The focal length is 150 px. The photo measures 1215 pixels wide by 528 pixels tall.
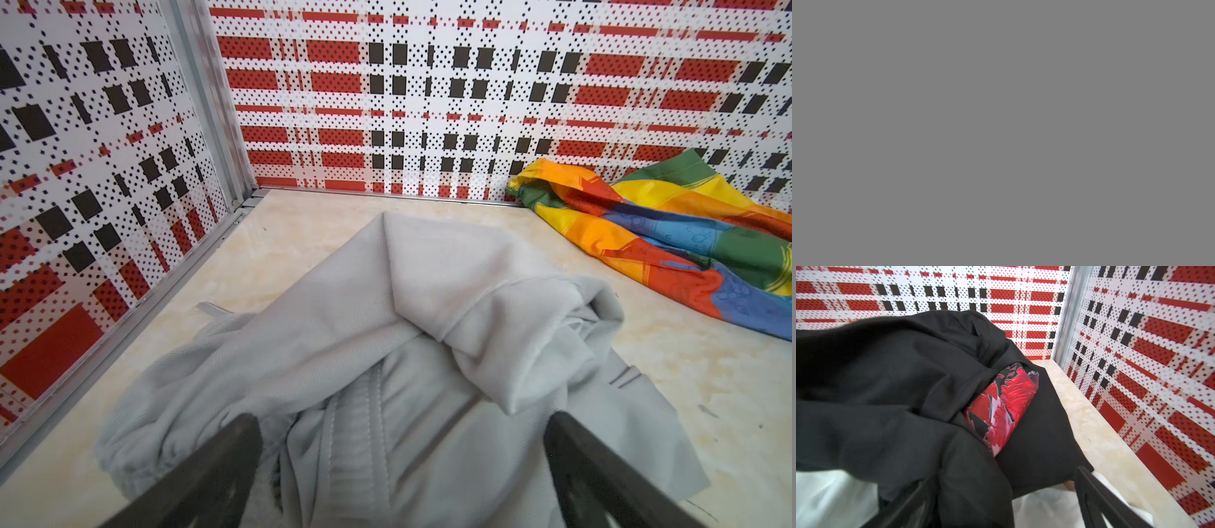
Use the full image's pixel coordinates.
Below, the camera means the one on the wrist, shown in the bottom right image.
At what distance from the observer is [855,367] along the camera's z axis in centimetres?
8.4

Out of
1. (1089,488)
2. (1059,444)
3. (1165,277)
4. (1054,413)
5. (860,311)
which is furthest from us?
(860,311)

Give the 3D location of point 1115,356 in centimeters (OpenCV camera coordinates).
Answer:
(23.8, -7.8, 32.7)

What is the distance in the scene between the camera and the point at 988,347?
0.533ft

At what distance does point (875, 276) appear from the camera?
348mm

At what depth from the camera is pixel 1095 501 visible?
0.253 ft

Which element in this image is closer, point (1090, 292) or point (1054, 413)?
point (1054, 413)

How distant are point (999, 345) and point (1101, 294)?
343 mm

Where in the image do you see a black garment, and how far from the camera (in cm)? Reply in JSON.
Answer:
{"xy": [897, 380], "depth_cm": 8.7}

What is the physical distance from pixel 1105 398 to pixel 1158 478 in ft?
0.55

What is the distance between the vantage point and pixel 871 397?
0.08 metres

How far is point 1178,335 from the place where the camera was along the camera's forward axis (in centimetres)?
21.9

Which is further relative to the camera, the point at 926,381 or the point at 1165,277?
the point at 1165,277

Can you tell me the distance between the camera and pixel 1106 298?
1.105 ft

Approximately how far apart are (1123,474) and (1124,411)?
0.482 feet

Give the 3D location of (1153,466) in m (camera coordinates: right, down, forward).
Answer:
(0.266, 0.125, 0.266)

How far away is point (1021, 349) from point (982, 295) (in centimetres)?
18.7

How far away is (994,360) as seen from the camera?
0.555 ft
